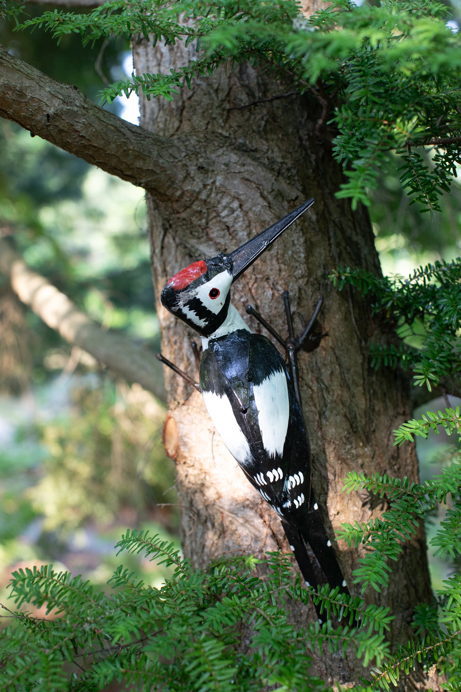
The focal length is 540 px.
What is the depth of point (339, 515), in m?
0.545
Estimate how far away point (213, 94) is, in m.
0.616
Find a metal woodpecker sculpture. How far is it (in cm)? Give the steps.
Position in the image: (257, 395)
Opposite edges: (212, 260), (316, 606)
Apparent size = √((316 − 212)² + (606 − 260)²) = 361 px
Actual size ≈ 32.0 cm
Distance from the camera = focal length × actual size ÷ apparent size = 540 × 32.0 ÷ 361 = 47.9 cm
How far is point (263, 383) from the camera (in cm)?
47.2
